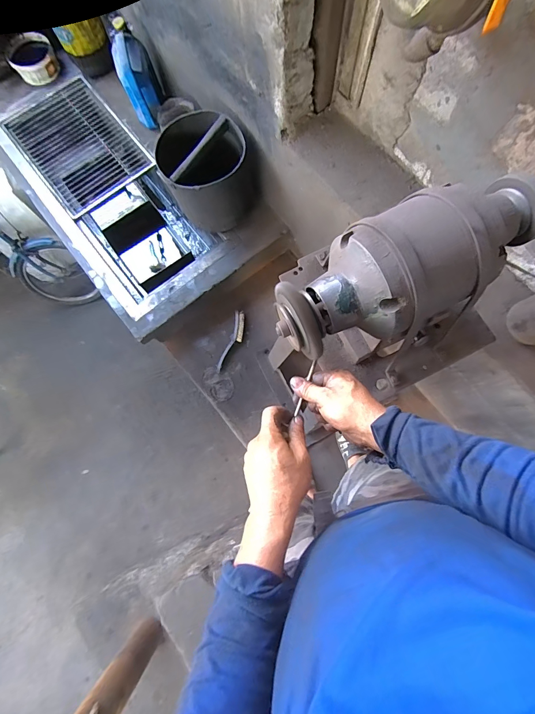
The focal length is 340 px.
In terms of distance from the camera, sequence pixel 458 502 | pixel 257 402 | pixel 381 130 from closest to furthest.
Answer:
1. pixel 458 502
2. pixel 381 130
3. pixel 257 402

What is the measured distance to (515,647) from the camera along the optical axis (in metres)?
0.20

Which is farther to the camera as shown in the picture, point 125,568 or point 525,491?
point 125,568

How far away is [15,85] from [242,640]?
229.3 cm

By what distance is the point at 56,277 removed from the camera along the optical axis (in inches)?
82.95

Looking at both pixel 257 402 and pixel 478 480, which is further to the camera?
pixel 257 402

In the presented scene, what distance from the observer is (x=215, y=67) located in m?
1.05

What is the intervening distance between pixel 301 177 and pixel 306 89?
0.715 feet

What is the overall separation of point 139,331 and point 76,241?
482mm

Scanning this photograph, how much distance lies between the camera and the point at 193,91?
4.299ft

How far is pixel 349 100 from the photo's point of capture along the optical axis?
0.93 meters

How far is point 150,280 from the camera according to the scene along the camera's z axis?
1535 millimetres

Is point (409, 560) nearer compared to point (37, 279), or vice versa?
point (409, 560)

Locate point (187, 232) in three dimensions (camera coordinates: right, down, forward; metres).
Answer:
(-0.386, -0.603, 1.628)

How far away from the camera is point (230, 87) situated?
1.06m

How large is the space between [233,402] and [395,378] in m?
0.86

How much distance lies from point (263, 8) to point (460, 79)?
0.46 meters

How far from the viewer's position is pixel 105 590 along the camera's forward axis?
1.79 m

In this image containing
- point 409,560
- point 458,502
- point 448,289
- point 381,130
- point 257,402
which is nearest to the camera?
point 409,560

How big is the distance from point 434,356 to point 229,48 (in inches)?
39.44

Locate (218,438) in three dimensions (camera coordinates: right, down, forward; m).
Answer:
(-0.327, 0.538, 2.238)

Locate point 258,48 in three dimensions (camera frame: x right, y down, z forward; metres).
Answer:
(-0.022, -0.769, 0.839)

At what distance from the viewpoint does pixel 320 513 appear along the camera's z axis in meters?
0.54
